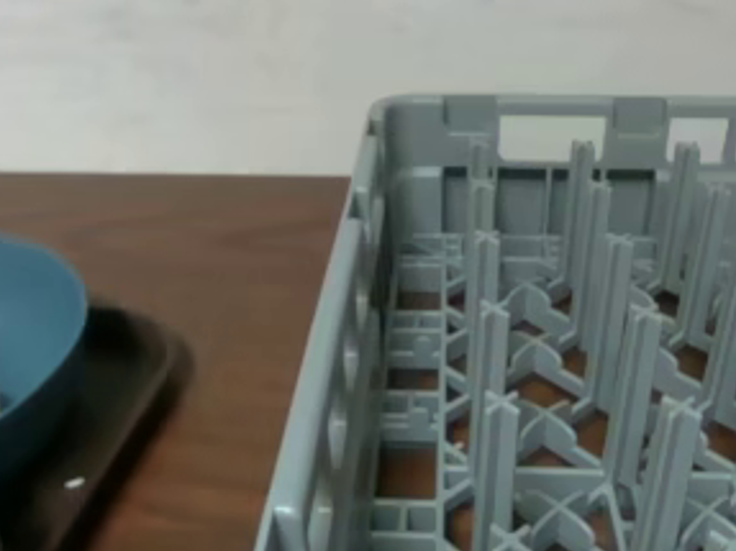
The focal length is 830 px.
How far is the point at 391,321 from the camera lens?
1.360ft

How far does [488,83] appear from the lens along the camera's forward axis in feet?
1.899

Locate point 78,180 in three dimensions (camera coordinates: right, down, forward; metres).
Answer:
(-0.214, -0.070, 0.628)

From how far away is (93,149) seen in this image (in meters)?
0.629

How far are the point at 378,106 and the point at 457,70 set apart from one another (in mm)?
146

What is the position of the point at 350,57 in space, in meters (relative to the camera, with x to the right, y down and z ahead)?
(-0.012, -0.150, 0.578)

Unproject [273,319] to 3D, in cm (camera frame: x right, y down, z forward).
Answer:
(-5.1, 2.4, 45.4)

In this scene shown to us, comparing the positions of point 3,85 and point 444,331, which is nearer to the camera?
point 444,331

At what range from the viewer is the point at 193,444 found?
1.207 feet

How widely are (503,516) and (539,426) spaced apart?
88 mm

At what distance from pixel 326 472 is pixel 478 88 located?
15.97 inches

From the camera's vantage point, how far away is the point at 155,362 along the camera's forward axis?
0.409 m

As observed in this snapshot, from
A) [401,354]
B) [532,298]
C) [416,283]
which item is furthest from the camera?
[416,283]

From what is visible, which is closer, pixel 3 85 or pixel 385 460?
pixel 385 460

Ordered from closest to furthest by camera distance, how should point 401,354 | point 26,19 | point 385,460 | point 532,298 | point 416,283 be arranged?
point 385,460, point 401,354, point 532,298, point 416,283, point 26,19

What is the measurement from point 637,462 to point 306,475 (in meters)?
0.157

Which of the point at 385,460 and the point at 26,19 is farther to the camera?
the point at 26,19

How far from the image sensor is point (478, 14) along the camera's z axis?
55.7cm

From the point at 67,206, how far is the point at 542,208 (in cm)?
32.6

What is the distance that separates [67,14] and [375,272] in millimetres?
342

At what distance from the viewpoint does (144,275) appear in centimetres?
50.1

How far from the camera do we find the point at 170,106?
0.607 meters

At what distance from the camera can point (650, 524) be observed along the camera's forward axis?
255mm
